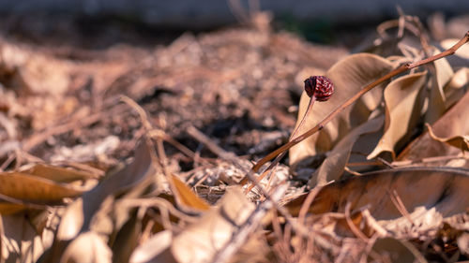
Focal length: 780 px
1. From this vantage point, how far off is the thin stem near (283, 153)?
1) 0.637 m
2) 0.317 m
3) 1.282 m
4) 0.157 m
2) 0.317 m
2. how far apart the red seed pod near (319, 87) and the dry leaf near (344, 90)
1) 0.067 m
2) 0.097 m
3) 0.046 m
1) 0.067 m
3. Give the 3D distance separating the twig near (263, 190) and the thin stem near (283, 153).
1) 0.054 m
2) 0.031 m
1) 0.054 m
4. Which of these two is further from the camera: the red seed pod near (319, 87), the twig near (263, 190)?
1) the twig
2) the red seed pod
2) the red seed pod
